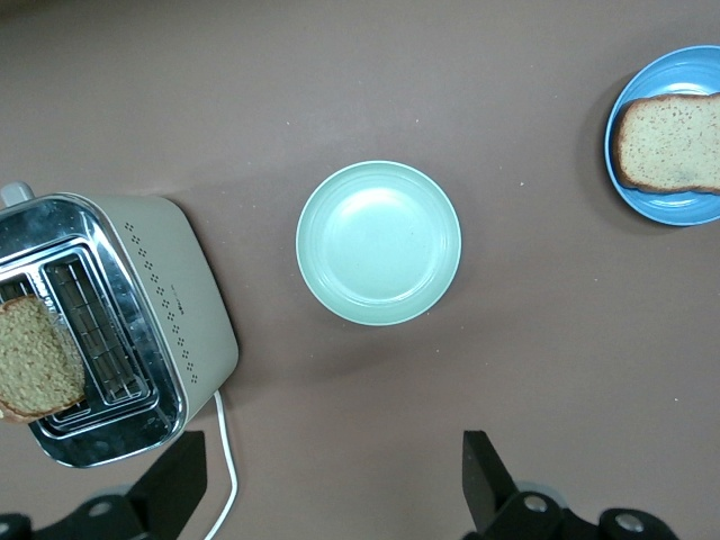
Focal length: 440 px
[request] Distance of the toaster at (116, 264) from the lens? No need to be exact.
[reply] 376 mm
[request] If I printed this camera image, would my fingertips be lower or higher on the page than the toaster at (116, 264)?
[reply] lower
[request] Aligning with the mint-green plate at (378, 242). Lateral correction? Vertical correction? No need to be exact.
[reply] 28 mm to the right and 69 mm up
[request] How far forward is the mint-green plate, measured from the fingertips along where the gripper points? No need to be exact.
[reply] 386 mm
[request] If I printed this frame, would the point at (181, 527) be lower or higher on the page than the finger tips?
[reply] lower
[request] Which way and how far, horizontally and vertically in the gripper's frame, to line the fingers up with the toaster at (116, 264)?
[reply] 205 mm to the left and 52 mm up
